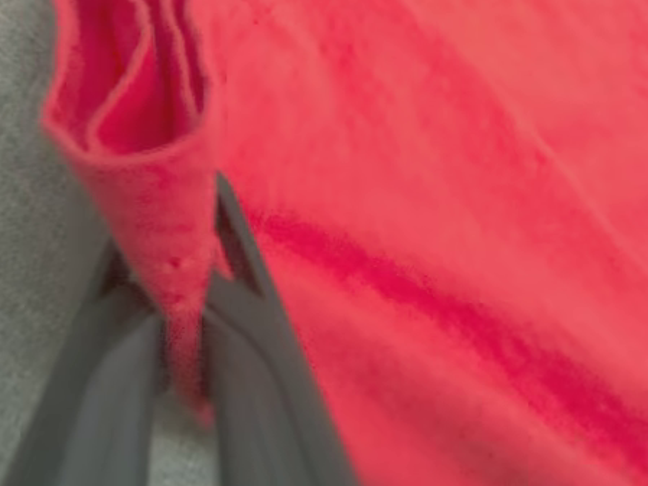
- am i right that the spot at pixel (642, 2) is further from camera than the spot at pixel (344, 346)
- Yes.
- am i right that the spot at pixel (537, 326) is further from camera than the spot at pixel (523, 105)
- No.
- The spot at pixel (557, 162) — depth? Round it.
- Roughly 7 inches.
